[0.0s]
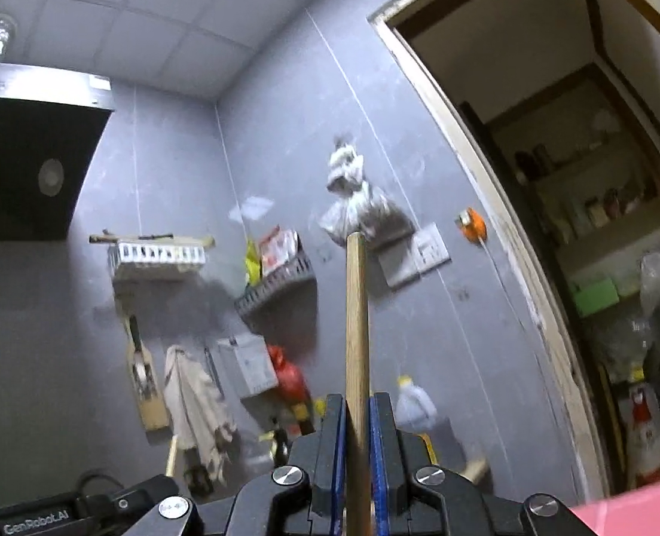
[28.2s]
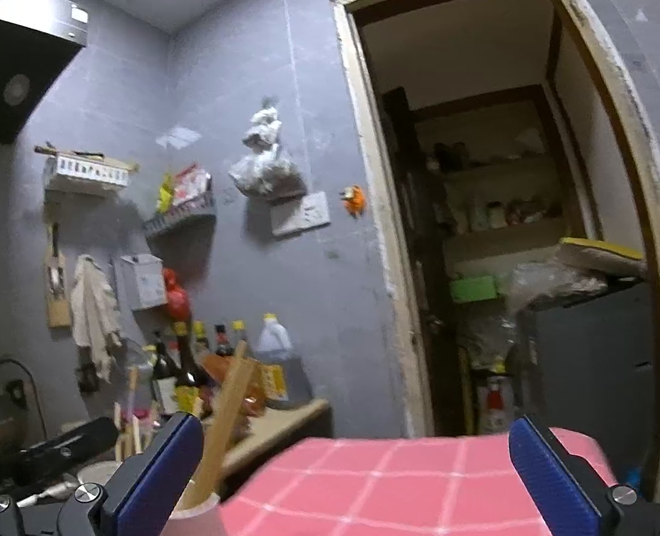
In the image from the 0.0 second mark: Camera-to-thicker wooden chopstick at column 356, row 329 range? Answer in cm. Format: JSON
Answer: {"result_cm": 12.9}
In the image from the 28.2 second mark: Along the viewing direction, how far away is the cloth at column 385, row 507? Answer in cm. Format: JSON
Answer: {"result_cm": 35.0}
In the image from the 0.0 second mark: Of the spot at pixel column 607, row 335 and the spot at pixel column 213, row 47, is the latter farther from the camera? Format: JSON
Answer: {"result": false}
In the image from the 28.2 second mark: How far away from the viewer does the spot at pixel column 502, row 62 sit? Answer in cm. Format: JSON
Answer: {"result_cm": 177.5}
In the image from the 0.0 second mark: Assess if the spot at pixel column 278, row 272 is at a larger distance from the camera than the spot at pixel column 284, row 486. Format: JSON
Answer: {"result": true}
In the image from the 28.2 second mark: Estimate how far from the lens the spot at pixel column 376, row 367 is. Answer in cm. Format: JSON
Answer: {"result_cm": 90.6}
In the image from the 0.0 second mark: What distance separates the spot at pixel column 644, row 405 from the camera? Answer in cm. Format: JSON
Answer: {"result_cm": 107.3}
